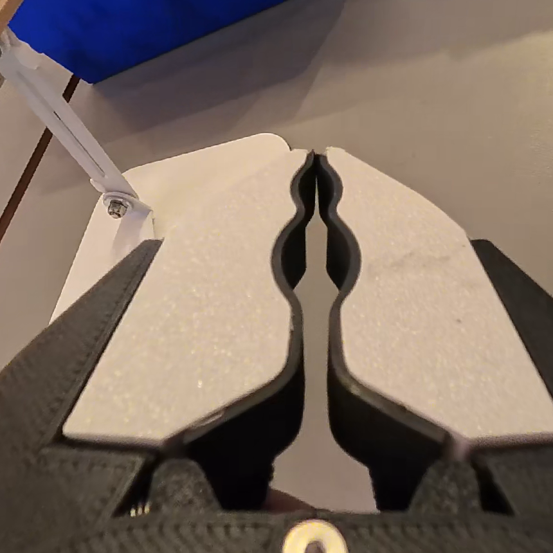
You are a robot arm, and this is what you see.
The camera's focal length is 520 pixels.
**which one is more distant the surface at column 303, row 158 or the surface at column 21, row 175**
The surface at column 21, row 175.

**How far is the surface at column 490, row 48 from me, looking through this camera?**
0.246 m.

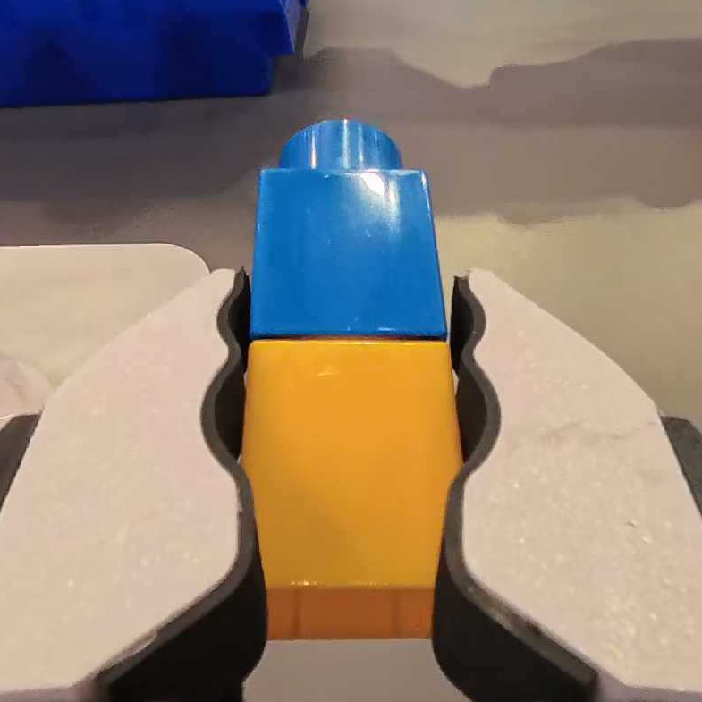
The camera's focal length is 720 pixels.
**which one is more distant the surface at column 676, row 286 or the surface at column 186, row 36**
The surface at column 186, row 36.

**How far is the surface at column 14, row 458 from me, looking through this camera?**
0.086 m.

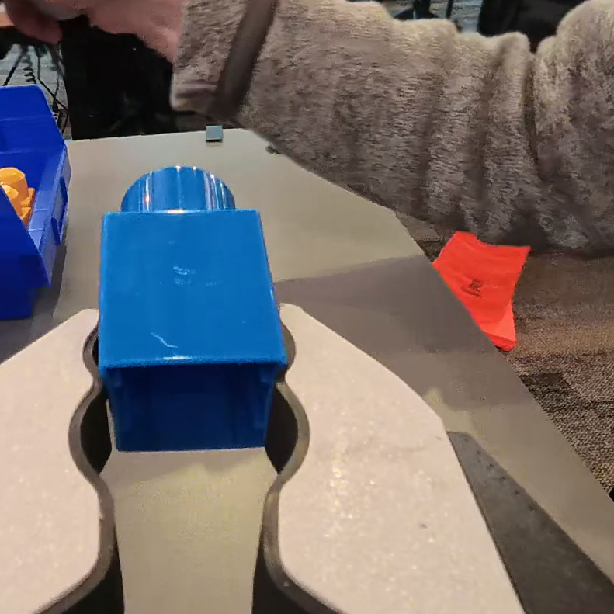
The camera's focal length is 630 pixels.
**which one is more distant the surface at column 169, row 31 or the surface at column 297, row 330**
The surface at column 169, row 31.

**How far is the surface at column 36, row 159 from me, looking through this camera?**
0.529 m.

